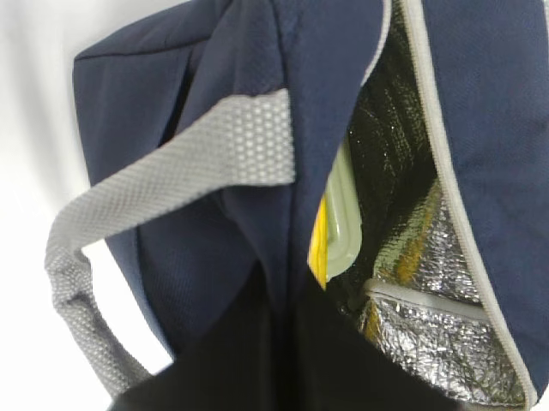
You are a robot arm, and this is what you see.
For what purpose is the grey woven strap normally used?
Carrying the bag
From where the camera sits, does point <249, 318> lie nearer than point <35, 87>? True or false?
True
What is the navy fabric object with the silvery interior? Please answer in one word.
Bag
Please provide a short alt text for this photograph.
An open navy fabric bag with a grey strap and a shiny silver lining lies on a white surface.
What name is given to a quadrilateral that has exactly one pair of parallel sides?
A trapezoid, or trapezium
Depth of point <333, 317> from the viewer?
9 centimeters
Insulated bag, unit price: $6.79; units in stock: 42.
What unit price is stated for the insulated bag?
The stated unit price of the insulated bag is $6.79.
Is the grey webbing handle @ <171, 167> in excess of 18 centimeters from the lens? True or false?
False
